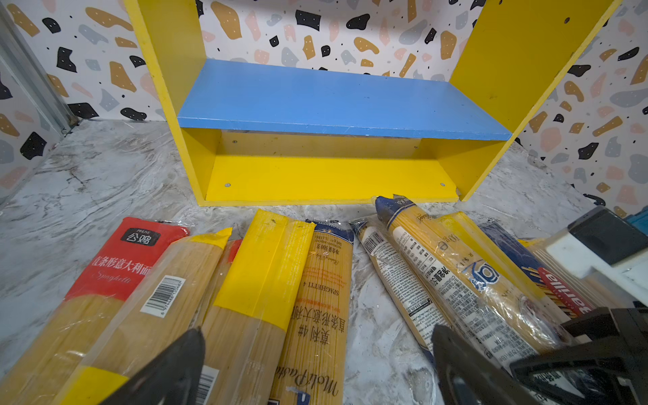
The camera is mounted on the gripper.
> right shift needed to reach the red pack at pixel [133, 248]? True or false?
false
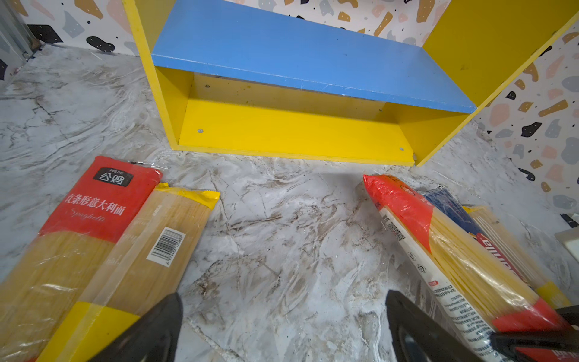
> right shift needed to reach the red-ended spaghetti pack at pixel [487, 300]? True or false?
true
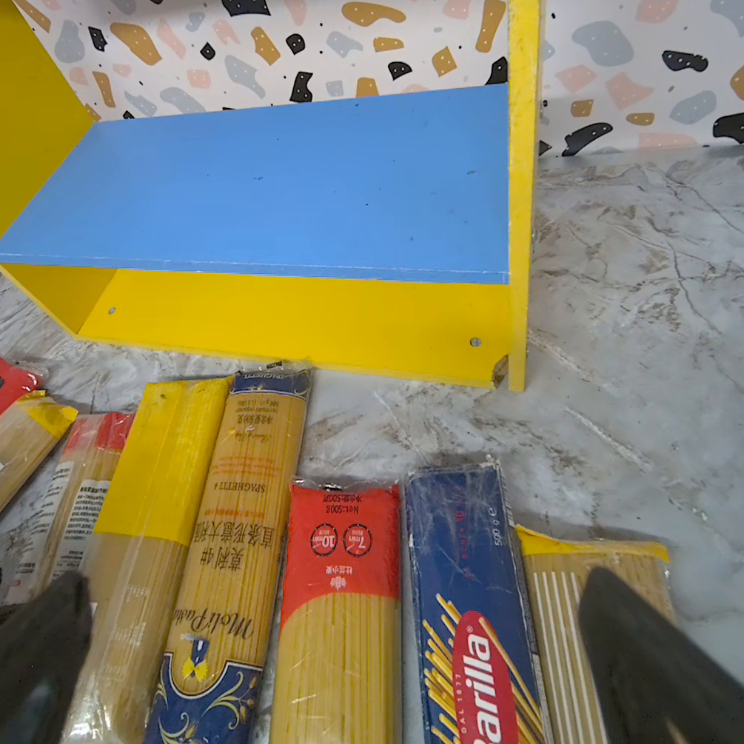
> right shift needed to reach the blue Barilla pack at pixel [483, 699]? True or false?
true
